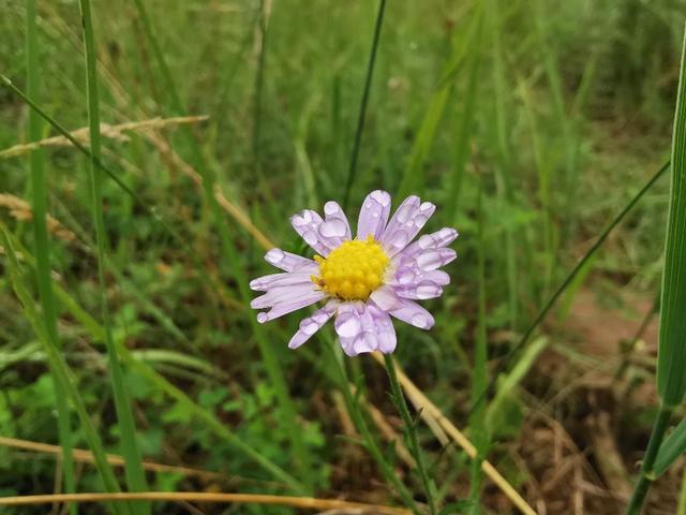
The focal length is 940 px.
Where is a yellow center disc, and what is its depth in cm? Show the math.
Pixel: (352, 269)
Edges: (317, 284), (385, 254)
Size in pixels = sqrt((385 - 317)^2 + (284 - 254)^2) = 74 px
Real size: about 1.1 cm
Depth = focal length * real size / size in pixels = 940 * 1.1 / 74 = 14.0 cm
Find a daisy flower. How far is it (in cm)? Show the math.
Pixel: (359, 274)
Edges: (254, 308), (456, 237)
Size in pixels = sqrt((456 - 254)^2 + (308 - 237)^2) = 214 px
Real size: about 3.3 cm
Depth = focal length * real size / size in pixels = 940 * 3.3 / 214 = 14.5 cm
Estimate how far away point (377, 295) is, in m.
0.143
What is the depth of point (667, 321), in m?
0.139
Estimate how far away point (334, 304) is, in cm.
14.4
